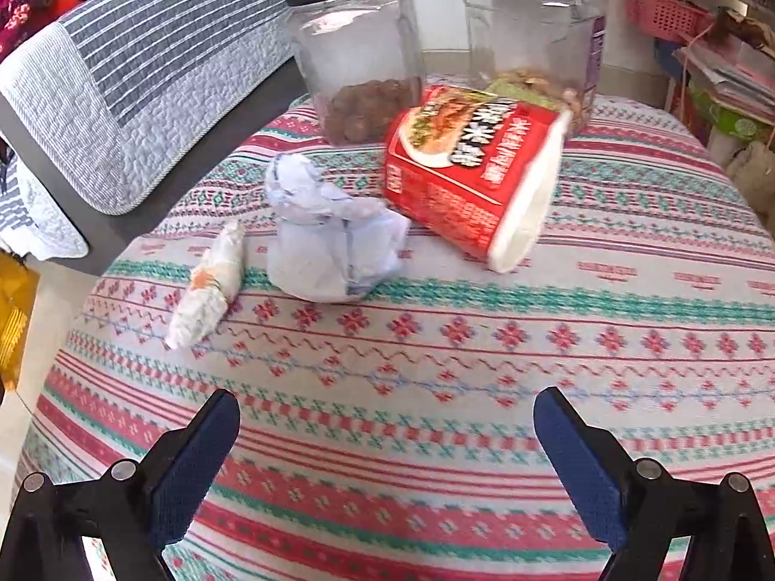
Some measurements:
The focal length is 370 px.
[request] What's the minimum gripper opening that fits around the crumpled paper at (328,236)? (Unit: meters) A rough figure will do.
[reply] Around 0.08m across.
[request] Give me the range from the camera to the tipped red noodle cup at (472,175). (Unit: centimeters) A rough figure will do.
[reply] Somewhere near 17cm.
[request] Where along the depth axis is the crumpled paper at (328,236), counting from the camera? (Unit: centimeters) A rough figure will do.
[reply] It's 20cm away.
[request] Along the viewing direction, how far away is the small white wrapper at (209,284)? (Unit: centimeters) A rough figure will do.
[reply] 21cm, roughly.
